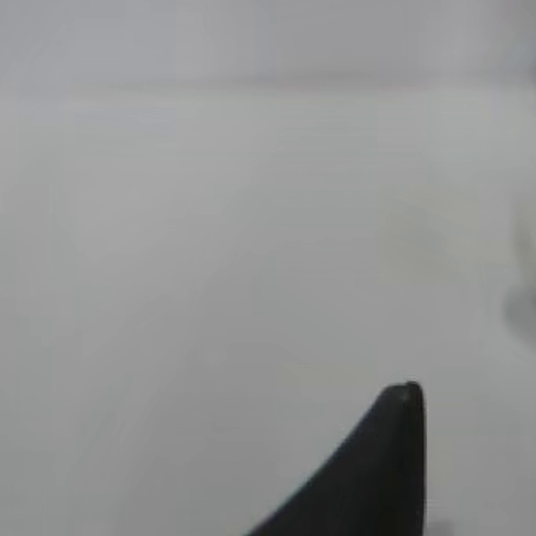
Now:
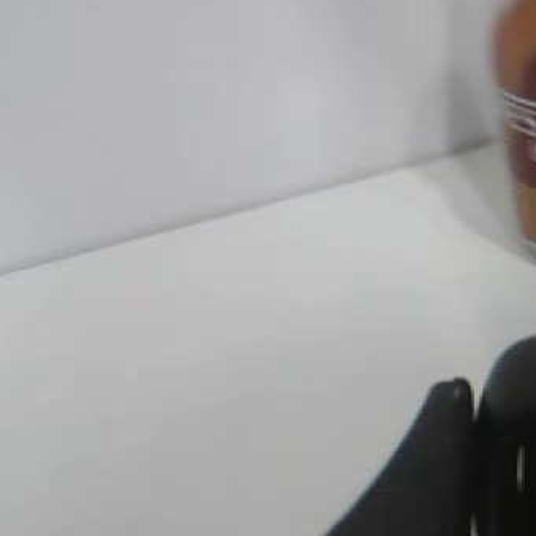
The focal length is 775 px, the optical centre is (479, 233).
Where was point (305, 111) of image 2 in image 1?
[471, 19]
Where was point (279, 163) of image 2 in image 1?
[440, 54]
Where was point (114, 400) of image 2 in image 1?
[310, 175]
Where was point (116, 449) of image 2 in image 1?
[311, 200]
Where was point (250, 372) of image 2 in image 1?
[402, 179]
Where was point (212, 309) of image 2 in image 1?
[379, 138]
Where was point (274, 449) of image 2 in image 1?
[414, 223]
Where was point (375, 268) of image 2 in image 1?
[495, 139]
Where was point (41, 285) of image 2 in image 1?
[260, 97]
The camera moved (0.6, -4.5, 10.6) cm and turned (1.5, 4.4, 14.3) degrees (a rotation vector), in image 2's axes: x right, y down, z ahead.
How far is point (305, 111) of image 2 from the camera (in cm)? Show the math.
Match in image 1: (471, 19)
Lens distortion: small
With the camera's turn undone = (471, 19) rotated by (-1.5, -4.4, -14.3) degrees = (362, 55)
Shift in x = 362 - 305 = 57 px
Pixels from centre = 362 - 479 = -117 px
Depth = (focal length * move right - pixels from centre * move ahead) / shift = (775 * 0.6 - (-117) * 10.6) / 57 = (465 - (-1240.2)) / 57 = 1705.2 / 57 = 29.9 cm
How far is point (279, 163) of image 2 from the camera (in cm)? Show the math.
Match in image 1: (440, 54)
Lens distortion: small
With the camera's turn undone = (440, 54) rotated by (-1.5, -4.4, -14.3) degrees = (340, 96)
Shift in y = 96 - 163 = -67 px
Pixels from centre = 96 - 233 = -137 px
Depth = (focal length * move down - pixels from centre * move ahead) / shift = (775 * (-4.5) - (-137) * 10.6) / (-67) = (-3487.5 - (-1452.2)) / (-67) = -2035.3 / (-67) = 30.4 cm
